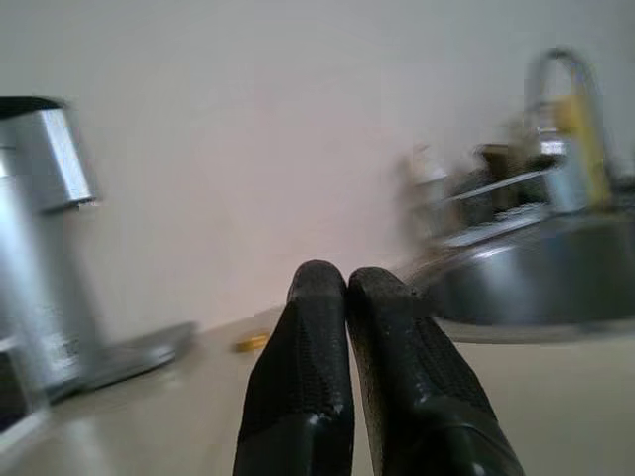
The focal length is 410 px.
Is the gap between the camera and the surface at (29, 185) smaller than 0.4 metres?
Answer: nope
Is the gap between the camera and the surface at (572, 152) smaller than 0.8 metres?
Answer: yep
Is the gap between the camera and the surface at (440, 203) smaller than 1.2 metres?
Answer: yep
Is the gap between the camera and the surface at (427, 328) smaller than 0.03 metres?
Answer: nope
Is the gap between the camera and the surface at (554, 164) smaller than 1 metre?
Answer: yep
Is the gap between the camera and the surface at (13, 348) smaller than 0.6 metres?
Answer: yep
